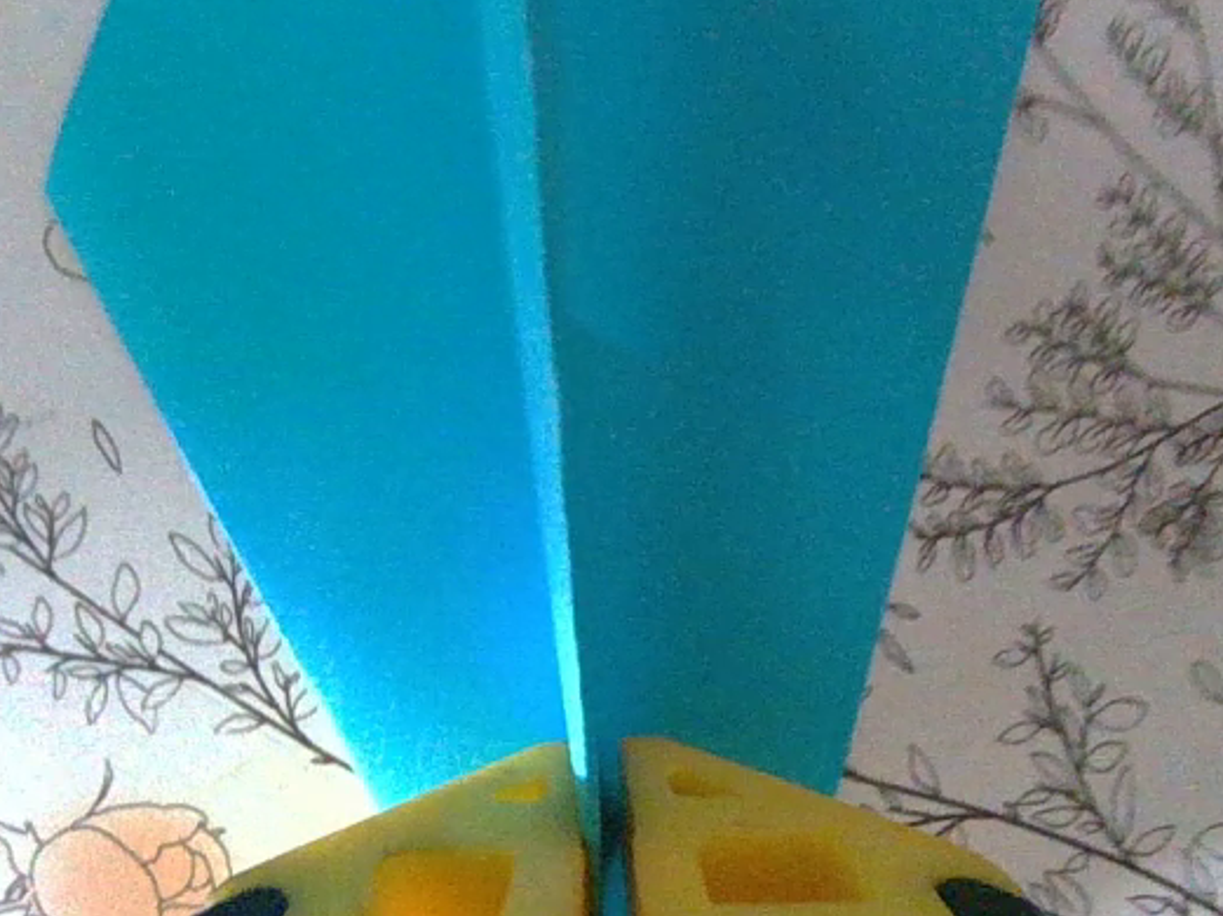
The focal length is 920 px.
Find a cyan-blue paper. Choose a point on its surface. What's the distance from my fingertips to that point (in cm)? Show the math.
Where the fingertips would meet: at (607, 785), depth: about 9.3 cm
Cyan-blue paper: at (524, 219), depth: about 9.8 cm
Forward = object depth - fingertip depth = 9.8 - 9.3 = 0.5 cm
Right of the fingertips: about -0.9 cm
Down from the fingertips: about -5.9 cm
Distance = sqrt(forward^2 + right^2 + down^2) = sqrt(0.5^2 + (-0.9)^2 + (-5.9)^2) = 6.0 cm
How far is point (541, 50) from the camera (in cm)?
9.9
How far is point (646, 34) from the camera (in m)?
0.100
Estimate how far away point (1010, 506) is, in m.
0.103
